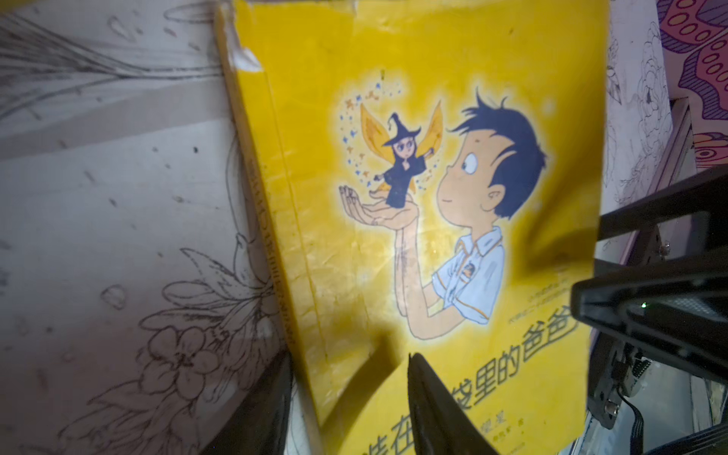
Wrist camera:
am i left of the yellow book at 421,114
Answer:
Yes.
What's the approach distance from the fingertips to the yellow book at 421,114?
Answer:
1.4 inches.
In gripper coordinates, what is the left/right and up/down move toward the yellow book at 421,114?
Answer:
1.0 inches to the right and 3.1 inches up.
